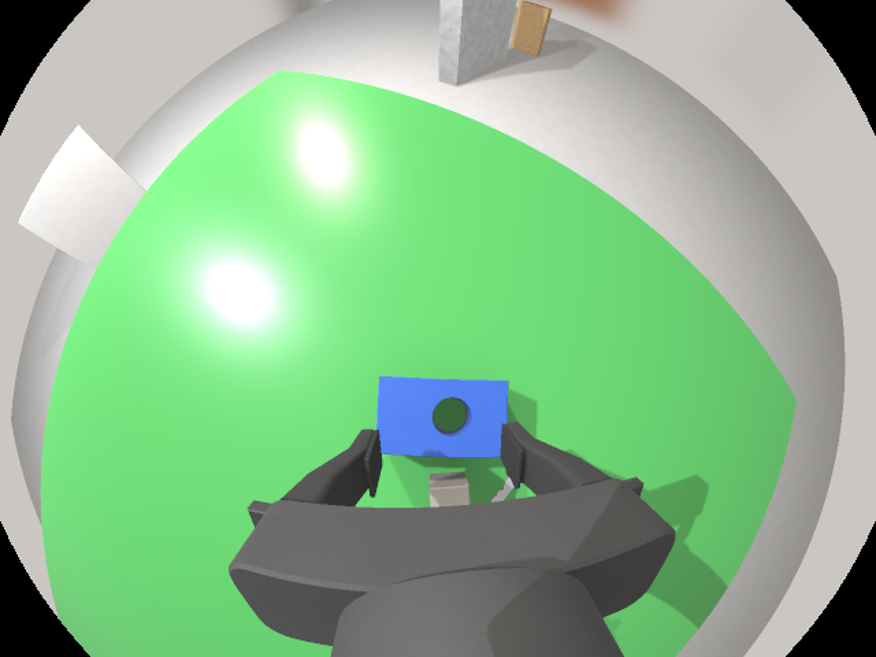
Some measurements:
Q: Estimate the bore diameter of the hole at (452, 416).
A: 2.4 centimeters
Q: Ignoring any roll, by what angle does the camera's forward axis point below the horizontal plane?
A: 76°
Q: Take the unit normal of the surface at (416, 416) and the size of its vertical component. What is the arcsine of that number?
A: 90°
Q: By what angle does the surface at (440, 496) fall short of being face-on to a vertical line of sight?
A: 1°
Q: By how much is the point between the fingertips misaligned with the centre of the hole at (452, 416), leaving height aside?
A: 1.5 centimeters
